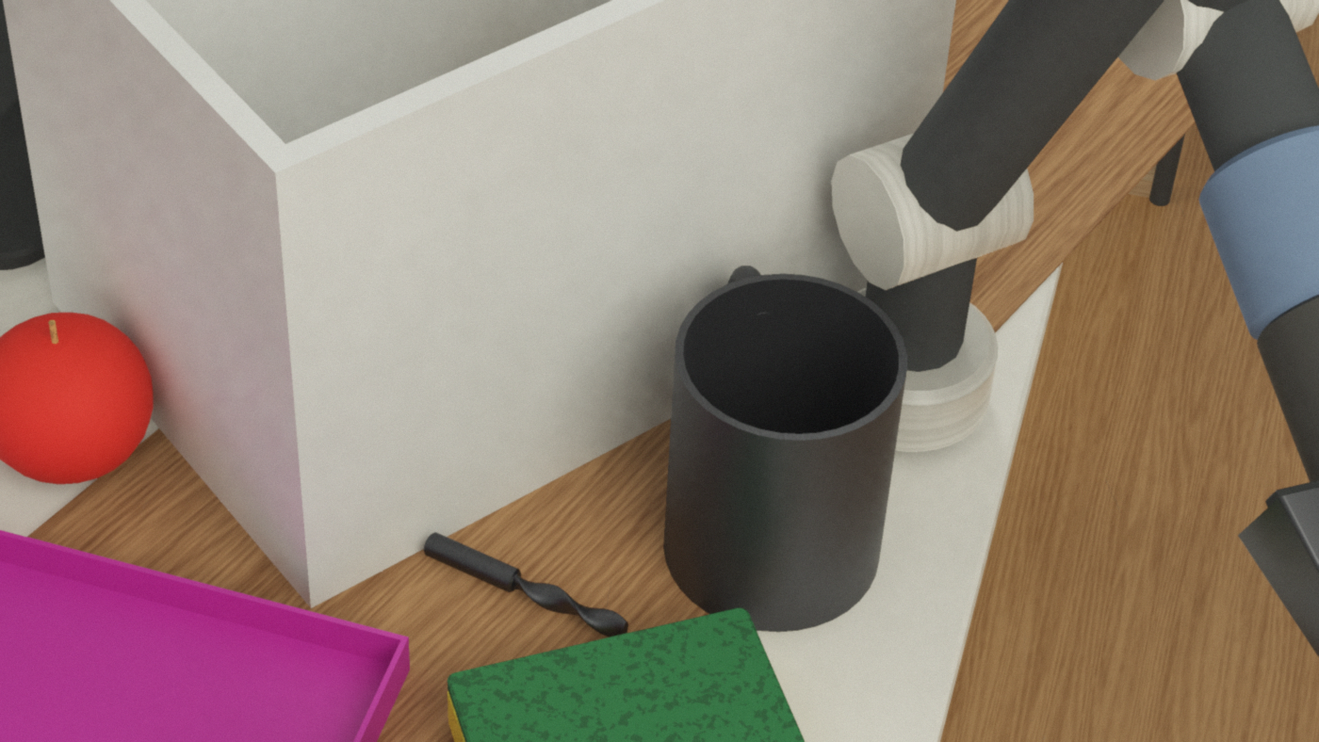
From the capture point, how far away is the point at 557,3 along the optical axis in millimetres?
1230

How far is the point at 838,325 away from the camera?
41.10 inches

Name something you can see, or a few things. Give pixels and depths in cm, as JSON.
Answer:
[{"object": "mug", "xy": [771, 490], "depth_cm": 99.8}]

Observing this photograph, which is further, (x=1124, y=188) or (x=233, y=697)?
(x=1124, y=188)

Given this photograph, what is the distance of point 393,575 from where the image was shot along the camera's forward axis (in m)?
1.067

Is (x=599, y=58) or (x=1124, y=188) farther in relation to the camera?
(x=1124, y=188)

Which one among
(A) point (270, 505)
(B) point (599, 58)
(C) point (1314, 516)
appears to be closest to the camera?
(C) point (1314, 516)

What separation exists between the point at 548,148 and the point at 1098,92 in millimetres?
392

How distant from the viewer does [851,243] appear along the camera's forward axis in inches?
42.30

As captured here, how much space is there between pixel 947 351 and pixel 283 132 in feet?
0.965

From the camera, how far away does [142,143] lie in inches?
38.92

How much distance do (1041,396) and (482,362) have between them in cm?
113.3

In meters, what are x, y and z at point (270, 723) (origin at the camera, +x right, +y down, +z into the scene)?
(-0.141, 0.128, 1.013)

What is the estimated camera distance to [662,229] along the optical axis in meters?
1.047

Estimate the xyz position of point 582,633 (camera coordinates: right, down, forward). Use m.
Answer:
(-0.029, 0.098, 1.052)

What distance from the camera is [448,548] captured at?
41.95 inches

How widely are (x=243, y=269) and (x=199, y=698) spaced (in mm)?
167

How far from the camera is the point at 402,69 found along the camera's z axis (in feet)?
3.917
